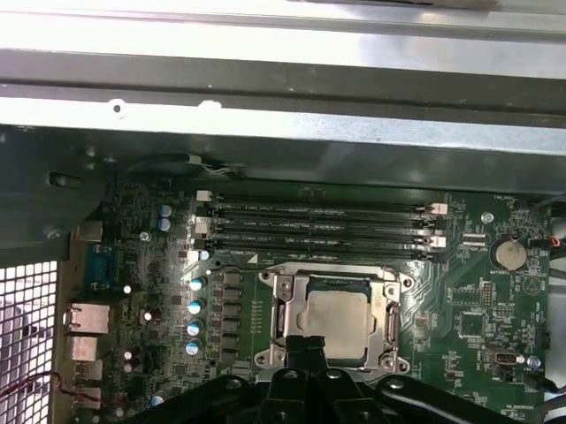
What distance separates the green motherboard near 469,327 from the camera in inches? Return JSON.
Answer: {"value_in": 9.1}
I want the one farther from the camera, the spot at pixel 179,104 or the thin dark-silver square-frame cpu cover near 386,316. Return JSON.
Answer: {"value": "thin dark-silver square-frame cpu cover near 386,316"}
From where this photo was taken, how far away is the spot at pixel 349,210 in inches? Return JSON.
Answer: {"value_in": 9.2}
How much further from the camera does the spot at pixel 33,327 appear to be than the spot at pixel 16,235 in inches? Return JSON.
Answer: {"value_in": 1.3}
